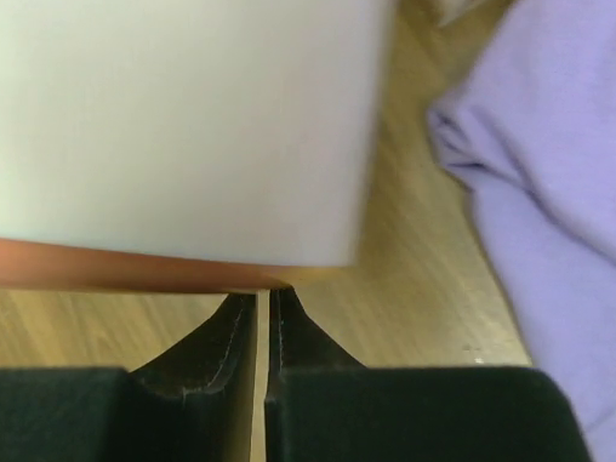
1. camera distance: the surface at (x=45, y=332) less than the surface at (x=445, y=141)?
no
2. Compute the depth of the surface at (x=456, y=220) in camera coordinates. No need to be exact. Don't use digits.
two hundred forty-nine millimetres
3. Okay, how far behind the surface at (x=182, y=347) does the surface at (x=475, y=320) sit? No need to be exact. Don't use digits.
one hundred fifty-seven millimetres
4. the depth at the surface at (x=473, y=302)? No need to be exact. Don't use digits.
two hundred forty-seven millimetres
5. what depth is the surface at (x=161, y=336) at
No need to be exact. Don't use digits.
two hundred seventy-nine millimetres
